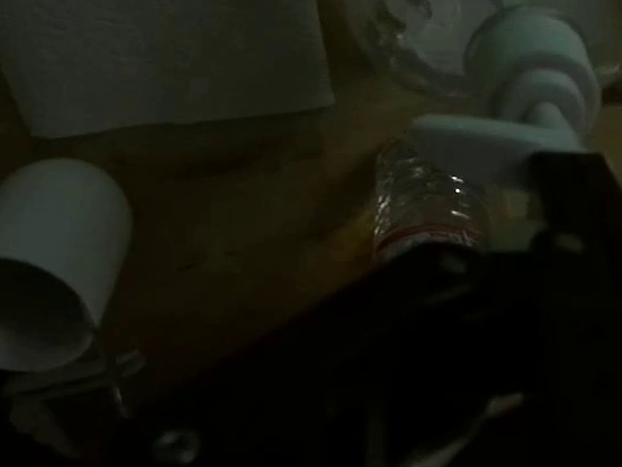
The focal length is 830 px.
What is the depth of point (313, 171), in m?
0.49
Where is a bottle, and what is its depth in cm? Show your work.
Pixel: (431, 206)
Opposite edges: (376, 200), (486, 200)
Apparent size = 486 − 376 = 110 px
Physical size ≈ 5.7 cm
Depth = focal length × physical size / apparent size = 830 × 5.7 / 110 = 43.0 cm
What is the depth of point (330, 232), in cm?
51.1
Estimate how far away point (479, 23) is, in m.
0.23
